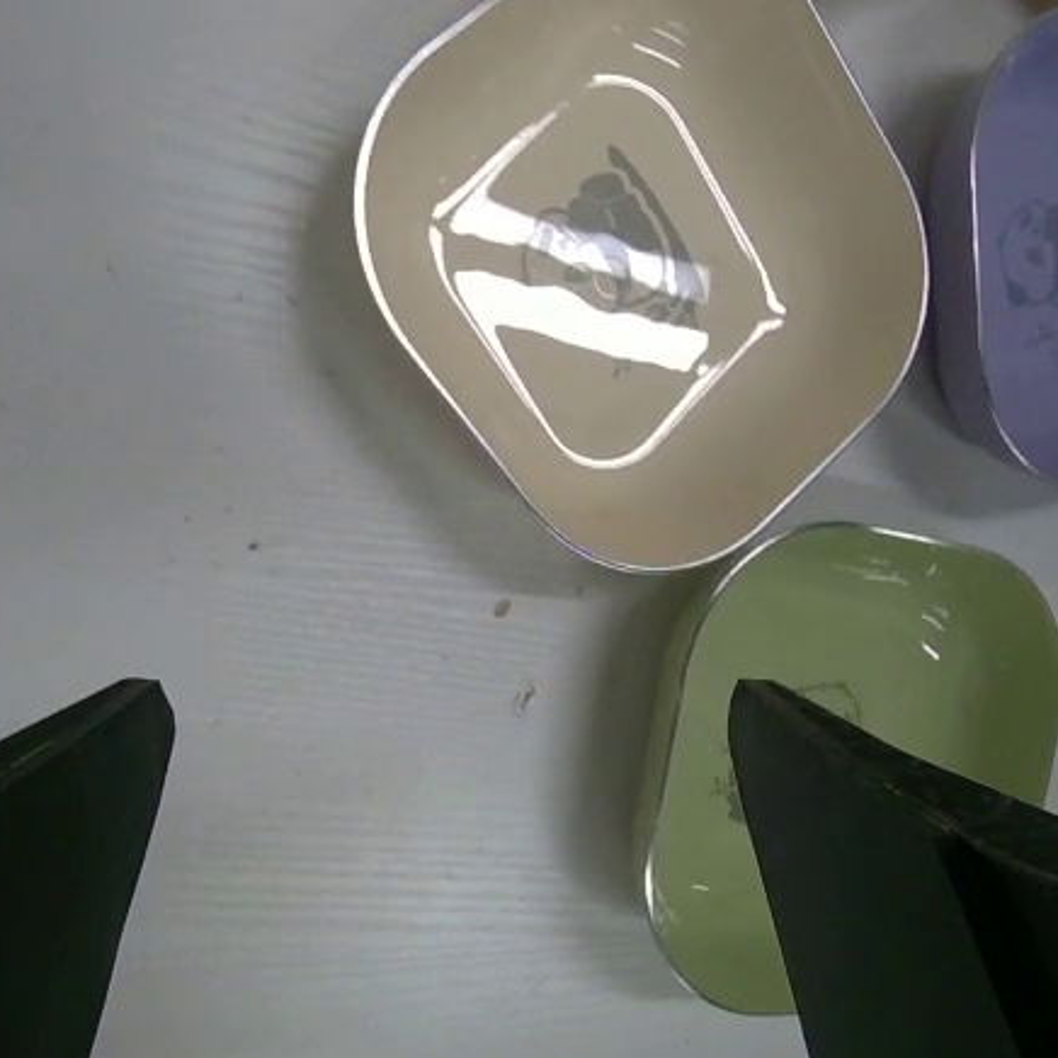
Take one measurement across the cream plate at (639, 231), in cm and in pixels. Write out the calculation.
True size ≈ 13.5 cm
Edge pixels: (449, 402), (852, 82)
Apparent size = √((852 − 449)² + (402 − 82)²) = 515 px
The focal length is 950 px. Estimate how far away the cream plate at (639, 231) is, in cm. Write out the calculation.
Distance = focal length × true size / apparent size = 950 × 13.5 / 515 = 24.9 cm
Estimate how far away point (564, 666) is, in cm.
27.3
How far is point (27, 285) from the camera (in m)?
0.216
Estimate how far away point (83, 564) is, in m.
0.226
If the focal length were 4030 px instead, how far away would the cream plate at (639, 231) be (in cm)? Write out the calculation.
Distance = focal length × true size / apparent size = 4030 × 13.5 / 515 = 105.6 cm
